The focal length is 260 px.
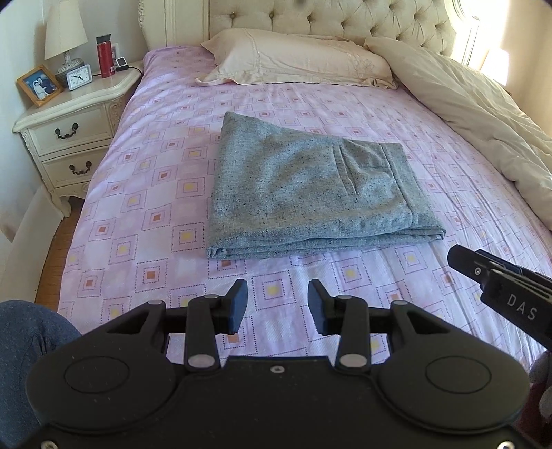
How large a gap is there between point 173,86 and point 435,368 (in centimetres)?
73.4

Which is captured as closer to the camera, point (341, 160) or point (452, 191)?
point (341, 160)

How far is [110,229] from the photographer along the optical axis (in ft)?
0.82

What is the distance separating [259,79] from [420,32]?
92.6cm

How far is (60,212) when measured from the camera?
35.69 inches

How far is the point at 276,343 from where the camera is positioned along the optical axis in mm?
197

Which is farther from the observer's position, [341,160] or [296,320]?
[341,160]

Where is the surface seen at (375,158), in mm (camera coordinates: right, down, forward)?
(127, -89, 312)

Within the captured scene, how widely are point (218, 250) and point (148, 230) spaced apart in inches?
3.53

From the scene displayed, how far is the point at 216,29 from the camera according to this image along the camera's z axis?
29.78 inches

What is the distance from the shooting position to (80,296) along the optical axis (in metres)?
0.20

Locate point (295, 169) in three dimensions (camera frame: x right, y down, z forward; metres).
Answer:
(0.019, -0.064, 0.287)

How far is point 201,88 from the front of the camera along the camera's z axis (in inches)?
21.84

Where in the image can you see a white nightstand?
(68,118)

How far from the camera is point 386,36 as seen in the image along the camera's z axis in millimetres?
840

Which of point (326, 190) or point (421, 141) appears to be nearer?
point (326, 190)

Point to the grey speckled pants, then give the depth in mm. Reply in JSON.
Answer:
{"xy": [304, 190], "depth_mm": 266}

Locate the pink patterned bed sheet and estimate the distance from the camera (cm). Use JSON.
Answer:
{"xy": [145, 193], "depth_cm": 29.1}

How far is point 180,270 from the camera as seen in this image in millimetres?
229

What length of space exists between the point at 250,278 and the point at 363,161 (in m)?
0.21

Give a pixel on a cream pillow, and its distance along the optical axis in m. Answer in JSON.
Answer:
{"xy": [296, 58], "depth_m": 0.615}
